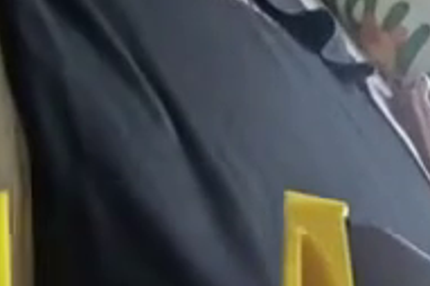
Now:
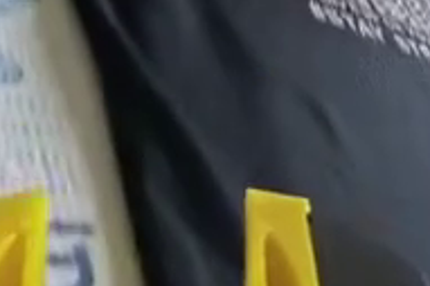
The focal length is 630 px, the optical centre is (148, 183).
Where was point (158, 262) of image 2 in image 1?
out of view
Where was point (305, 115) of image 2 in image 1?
out of view
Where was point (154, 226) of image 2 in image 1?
out of view
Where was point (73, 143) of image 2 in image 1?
out of view
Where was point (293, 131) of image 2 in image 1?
out of view
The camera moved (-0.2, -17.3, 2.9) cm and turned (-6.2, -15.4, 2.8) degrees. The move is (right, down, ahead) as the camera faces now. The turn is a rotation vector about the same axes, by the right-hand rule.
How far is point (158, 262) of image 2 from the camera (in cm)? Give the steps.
Same point in image 1: out of view, so can't triangulate
Depth by eye ≈ 29.4 cm
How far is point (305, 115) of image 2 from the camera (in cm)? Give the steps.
Same point in image 1: out of view, so can't triangulate
Depth by eye ≈ 43.3 cm
